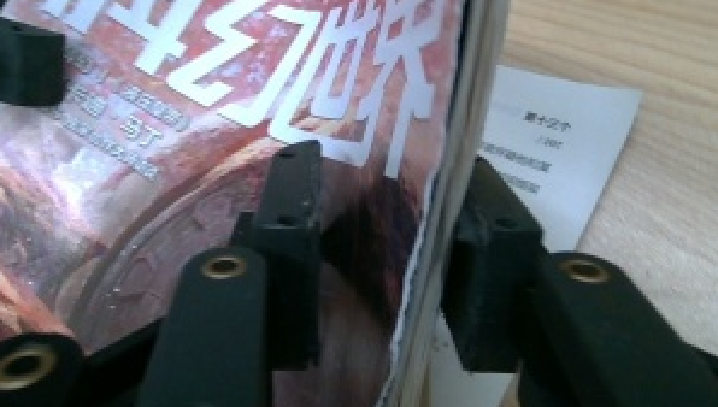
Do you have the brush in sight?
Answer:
nope
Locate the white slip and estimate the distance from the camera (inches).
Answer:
555,150, 5.7 inches
